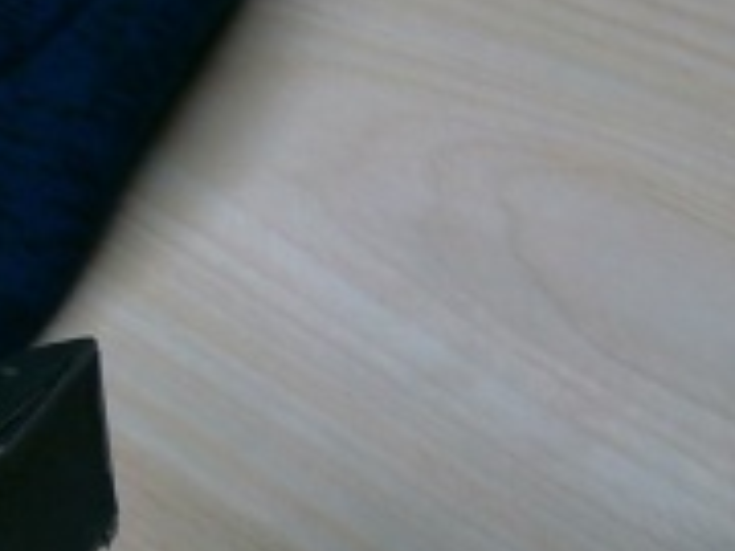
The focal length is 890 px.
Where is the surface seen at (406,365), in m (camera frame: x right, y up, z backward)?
(0.006, -0.014, -0.136)

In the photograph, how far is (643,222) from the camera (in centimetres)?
14.4

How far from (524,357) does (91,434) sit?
69mm

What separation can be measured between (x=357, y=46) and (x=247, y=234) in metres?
0.045

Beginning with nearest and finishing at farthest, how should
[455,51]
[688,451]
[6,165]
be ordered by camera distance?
[688,451] < [6,165] < [455,51]

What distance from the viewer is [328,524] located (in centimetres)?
12.5

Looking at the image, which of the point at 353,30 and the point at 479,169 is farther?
the point at 353,30

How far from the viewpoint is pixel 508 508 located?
123 mm

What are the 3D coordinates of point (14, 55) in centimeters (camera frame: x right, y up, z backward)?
(-5.7, 3.6, -15.1)

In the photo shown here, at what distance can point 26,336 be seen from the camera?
143mm

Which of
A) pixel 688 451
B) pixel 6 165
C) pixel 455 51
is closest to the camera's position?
pixel 688 451

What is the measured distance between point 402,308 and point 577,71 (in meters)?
0.057

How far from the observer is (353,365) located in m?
0.138

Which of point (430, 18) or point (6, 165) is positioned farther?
point (430, 18)

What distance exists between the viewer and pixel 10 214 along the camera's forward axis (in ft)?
0.470

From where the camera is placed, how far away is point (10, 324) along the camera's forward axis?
0.141 m

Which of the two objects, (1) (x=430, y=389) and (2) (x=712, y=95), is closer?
(1) (x=430, y=389)

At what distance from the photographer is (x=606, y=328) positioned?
0.135 metres

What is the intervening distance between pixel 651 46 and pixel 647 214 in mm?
37

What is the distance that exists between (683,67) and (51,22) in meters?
0.110

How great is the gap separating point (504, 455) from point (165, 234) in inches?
2.72

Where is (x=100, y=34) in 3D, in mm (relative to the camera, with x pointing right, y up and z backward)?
(-44, 39, -152)

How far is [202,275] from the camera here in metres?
0.150
